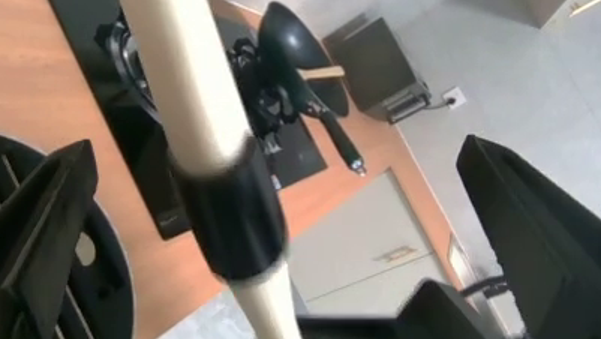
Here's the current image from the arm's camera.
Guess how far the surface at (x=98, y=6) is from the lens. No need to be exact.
623mm
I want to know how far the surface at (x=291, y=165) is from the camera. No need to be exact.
985mm
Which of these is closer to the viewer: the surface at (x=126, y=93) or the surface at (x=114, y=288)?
the surface at (x=114, y=288)
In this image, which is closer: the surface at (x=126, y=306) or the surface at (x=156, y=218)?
the surface at (x=126, y=306)
